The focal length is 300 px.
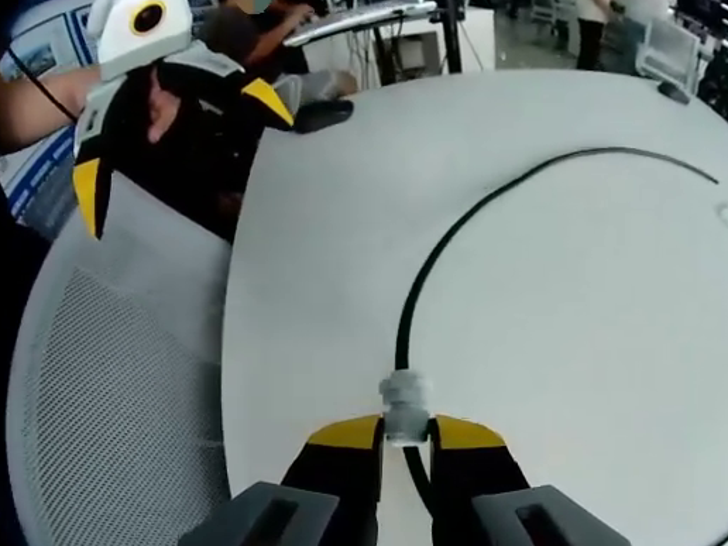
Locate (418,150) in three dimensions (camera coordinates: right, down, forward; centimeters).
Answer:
(6.1, -14.2, 32.2)

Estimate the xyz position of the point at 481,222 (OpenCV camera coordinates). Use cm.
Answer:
(10.0, -4.4, 23.9)

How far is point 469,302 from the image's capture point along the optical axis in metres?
0.20

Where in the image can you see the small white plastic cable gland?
(408, 402)

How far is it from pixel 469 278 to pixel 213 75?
249 millimetres

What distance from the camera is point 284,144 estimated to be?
1.366 feet

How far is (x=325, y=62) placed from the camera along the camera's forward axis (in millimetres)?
1417

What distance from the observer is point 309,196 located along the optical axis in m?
0.32

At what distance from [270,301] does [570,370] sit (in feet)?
0.77

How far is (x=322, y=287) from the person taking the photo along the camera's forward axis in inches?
9.48

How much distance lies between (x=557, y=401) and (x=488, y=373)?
0.166 feet

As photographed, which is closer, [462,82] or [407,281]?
[407,281]

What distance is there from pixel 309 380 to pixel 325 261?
0.337 ft

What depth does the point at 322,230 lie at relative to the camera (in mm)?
280

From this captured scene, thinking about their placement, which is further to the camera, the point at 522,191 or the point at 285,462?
the point at 522,191

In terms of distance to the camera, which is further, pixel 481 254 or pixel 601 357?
pixel 481 254

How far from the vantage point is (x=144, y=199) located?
0.25 metres

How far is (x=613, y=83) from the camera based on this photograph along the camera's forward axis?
0.38m
